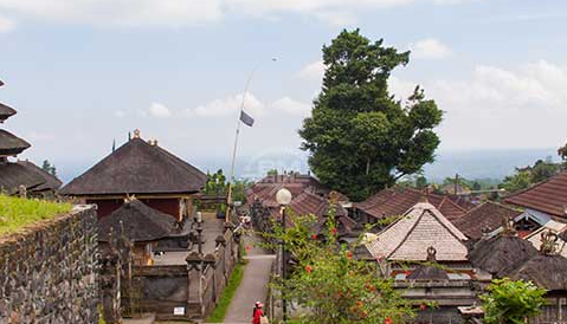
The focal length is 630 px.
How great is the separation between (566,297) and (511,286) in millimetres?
2024

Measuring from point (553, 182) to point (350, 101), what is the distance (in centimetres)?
1865

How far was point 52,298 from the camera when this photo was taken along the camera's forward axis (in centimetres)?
730

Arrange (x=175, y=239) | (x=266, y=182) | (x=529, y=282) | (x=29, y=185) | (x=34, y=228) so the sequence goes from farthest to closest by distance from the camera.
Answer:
(x=266, y=182) > (x=175, y=239) > (x=29, y=185) > (x=529, y=282) > (x=34, y=228)

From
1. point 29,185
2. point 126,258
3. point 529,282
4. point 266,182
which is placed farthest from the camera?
point 266,182

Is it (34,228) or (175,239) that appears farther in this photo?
(175,239)

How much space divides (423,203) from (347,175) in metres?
23.5

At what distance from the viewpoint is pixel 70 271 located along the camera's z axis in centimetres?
810

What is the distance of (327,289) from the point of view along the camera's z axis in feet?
33.3

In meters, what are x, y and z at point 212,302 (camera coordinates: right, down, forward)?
(-1.96, 3.87, 17.32)

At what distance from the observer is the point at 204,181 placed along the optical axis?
29495 mm

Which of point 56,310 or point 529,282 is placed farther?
point 529,282

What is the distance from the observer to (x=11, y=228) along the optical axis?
21.2 ft

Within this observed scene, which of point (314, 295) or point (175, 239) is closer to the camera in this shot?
point (314, 295)

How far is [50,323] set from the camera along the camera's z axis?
23.7 feet

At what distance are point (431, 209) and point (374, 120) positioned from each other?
22.2 metres

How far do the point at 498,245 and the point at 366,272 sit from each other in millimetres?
2835

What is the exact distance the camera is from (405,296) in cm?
1123

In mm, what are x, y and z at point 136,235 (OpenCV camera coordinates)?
(-4347, 2192, 18634)

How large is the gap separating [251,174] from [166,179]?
139 feet

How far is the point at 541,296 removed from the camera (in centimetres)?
918

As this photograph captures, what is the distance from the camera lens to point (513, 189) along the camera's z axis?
2317 inches

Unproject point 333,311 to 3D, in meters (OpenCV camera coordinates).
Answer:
(0.81, 2.45, 10.29)
